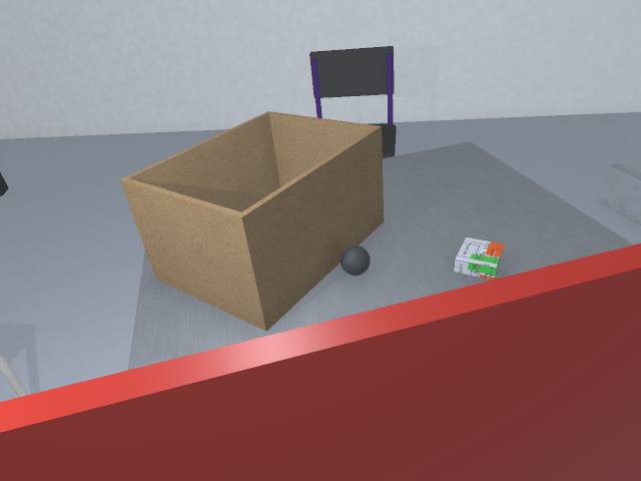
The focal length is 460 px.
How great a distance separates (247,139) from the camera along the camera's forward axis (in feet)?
3.352

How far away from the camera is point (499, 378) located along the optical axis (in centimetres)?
28.8

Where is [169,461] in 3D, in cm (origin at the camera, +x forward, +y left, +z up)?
(25.2, 8.3, -12.1)

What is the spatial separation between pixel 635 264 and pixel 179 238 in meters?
0.668

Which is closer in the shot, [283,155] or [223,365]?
[223,365]

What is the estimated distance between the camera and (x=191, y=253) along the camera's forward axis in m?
0.784

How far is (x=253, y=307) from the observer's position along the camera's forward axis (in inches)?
29.52

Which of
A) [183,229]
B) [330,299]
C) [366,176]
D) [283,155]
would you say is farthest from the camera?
[283,155]

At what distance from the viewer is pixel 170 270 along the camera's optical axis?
2.837ft

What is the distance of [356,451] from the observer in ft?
0.952

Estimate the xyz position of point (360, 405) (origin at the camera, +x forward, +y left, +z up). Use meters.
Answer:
(0.268, -0.023, -0.096)

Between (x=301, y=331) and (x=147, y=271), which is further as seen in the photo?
(x=147, y=271)

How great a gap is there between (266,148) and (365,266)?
411 millimetres

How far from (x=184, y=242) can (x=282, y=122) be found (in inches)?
15.98

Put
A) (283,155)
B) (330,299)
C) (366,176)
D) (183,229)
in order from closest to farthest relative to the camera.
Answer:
1. (183,229)
2. (330,299)
3. (366,176)
4. (283,155)

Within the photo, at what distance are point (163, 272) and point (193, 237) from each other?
0.577 feet

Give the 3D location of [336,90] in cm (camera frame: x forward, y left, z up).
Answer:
(239.7, -8.1, 78.4)

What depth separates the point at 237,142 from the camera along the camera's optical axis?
3.278ft

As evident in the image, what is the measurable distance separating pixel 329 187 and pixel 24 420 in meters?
0.638

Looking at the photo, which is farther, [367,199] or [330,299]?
[367,199]

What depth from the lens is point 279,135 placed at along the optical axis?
1070 millimetres

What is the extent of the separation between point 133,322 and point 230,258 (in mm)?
1481

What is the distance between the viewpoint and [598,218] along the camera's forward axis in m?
2.324
